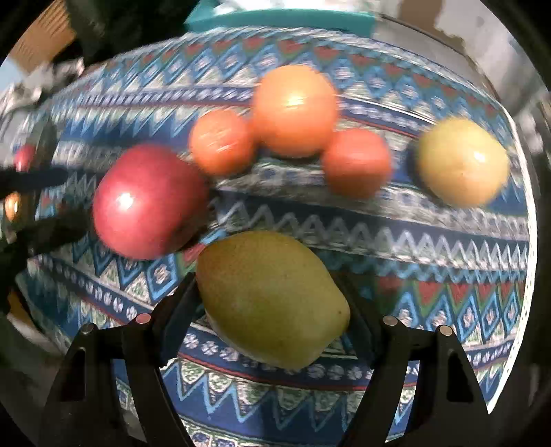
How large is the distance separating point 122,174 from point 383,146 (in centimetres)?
13.5

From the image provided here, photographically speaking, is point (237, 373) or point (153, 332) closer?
point (153, 332)

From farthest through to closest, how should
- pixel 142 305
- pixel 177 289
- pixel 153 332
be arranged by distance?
pixel 142 305
pixel 177 289
pixel 153 332

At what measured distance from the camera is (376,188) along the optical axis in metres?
0.109

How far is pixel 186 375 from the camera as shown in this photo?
11.1 centimetres

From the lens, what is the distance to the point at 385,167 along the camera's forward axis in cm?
9.9

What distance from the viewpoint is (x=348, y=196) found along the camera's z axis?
125 mm

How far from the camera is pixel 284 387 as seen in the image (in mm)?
105

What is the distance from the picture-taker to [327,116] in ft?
0.328

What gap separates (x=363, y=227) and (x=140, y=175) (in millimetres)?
133

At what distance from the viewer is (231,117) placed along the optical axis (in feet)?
0.374

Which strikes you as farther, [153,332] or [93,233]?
[93,233]

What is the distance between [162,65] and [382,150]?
24.6 cm

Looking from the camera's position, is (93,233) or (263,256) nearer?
(263,256)

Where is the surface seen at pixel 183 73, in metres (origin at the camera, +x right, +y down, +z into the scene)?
(-0.088, -0.159, 0.172)

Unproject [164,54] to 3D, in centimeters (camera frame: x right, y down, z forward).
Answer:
(-12.4, -20.4, 17.4)

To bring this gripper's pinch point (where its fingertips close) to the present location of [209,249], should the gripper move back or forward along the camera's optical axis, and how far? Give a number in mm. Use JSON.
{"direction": "back", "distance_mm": 30}

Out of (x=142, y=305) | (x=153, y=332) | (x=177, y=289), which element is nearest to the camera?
(x=153, y=332)

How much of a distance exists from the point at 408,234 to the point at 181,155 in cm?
18.1

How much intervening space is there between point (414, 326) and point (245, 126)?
0.172 metres

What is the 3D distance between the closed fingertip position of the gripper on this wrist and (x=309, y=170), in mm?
80

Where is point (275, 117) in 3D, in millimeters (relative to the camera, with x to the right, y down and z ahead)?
(5, -56, 104)

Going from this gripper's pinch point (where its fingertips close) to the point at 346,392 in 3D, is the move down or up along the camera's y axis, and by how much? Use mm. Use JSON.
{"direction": "down", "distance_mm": 75}

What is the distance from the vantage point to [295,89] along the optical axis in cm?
9.5

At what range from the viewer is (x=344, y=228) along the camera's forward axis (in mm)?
131

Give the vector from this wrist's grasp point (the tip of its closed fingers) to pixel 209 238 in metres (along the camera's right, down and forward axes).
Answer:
(-0.040, -0.026, 0.011)

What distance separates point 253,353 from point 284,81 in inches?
5.32
